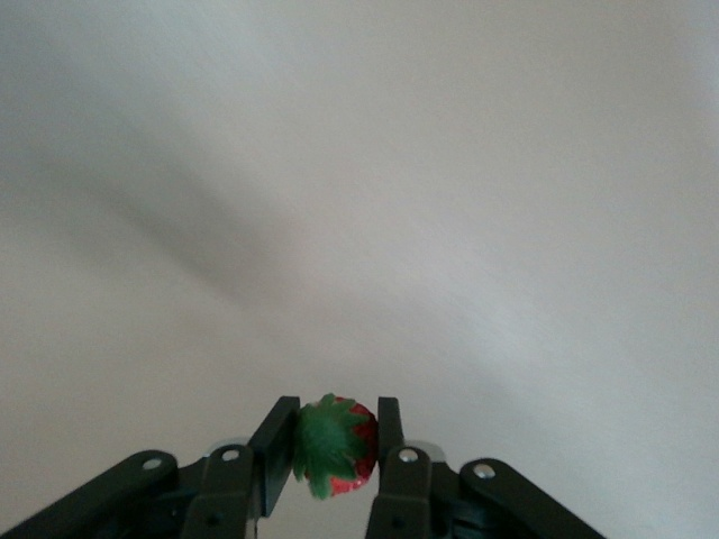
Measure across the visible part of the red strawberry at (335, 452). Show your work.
Physical size ≈ 3.0 cm
Edges: (335, 396), (335, 494)
Apparent size = 494 − 396 = 98 px
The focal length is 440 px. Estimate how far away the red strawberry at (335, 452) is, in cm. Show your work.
Distance = focal length × physical size / apparent size = 440 × 3.0 / 98 = 13.5 cm
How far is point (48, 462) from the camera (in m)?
0.264
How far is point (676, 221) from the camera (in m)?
0.288
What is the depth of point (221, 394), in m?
0.271
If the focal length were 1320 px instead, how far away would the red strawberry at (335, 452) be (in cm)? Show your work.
Distance = focal length × physical size / apparent size = 1320 × 3.0 / 98 = 40.4 cm
